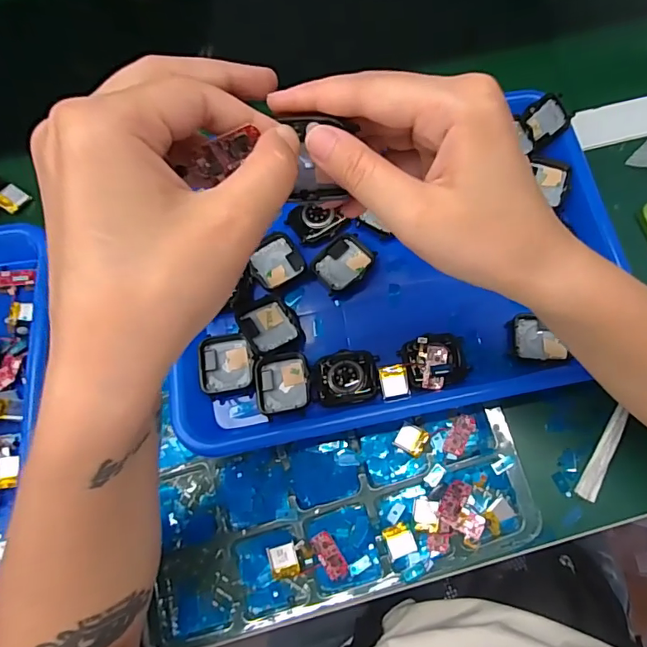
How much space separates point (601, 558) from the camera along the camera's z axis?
0.472 meters

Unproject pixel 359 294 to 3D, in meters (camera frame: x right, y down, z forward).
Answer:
(0.030, -0.021, 0.362)

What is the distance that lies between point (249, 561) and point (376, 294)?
20.5 centimetres

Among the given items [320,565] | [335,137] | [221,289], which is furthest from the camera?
[320,565]

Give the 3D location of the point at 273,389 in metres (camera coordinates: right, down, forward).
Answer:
(-0.031, 0.047, 0.342)

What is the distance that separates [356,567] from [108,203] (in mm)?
261

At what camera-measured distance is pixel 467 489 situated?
30.8 centimetres

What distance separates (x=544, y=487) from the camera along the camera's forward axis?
1.014 feet

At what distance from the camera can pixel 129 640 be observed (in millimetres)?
280

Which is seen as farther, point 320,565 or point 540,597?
point 540,597

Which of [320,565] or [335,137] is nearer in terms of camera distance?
[335,137]

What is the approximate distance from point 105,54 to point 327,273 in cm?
104.2

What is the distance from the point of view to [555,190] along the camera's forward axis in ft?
1.162

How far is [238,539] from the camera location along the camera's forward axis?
1.080 ft

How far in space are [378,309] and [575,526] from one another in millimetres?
206

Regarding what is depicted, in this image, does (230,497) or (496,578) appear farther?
(496,578)

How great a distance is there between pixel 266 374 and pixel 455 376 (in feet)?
0.434

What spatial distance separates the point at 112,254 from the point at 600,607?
0.451m

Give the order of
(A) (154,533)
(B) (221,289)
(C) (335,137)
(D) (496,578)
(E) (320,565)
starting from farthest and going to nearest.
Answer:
1. (D) (496,578)
2. (E) (320,565)
3. (A) (154,533)
4. (C) (335,137)
5. (B) (221,289)

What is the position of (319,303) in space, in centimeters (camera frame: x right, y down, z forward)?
(0.1, -1.4, 36.3)

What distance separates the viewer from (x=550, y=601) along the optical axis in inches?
15.00

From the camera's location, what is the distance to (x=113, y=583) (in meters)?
0.243

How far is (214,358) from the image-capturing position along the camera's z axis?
14.01 inches
